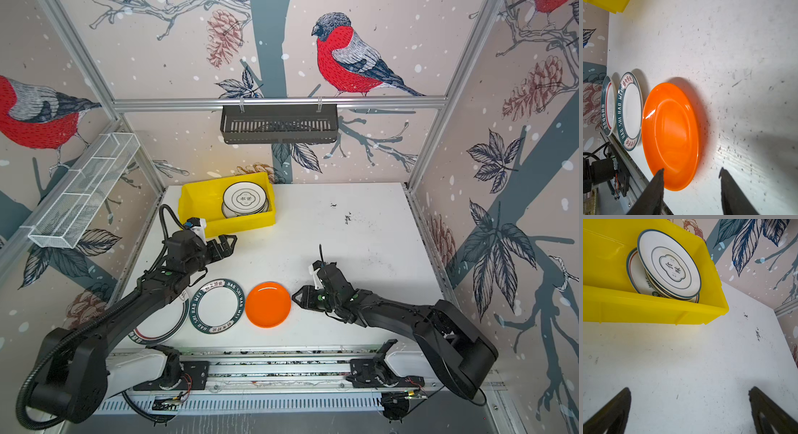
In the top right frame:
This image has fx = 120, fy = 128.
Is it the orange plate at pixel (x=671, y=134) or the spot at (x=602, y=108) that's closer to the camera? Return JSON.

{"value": "orange plate at pixel (x=671, y=134)"}

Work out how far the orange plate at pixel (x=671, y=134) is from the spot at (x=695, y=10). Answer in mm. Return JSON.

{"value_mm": 174}

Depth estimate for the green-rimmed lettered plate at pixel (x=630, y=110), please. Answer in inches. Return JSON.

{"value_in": 13.0}

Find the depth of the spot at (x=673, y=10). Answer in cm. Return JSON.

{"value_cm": 20.2}

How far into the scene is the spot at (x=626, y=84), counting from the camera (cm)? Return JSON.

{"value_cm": 32.8}

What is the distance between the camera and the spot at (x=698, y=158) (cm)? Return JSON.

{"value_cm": 14.2}

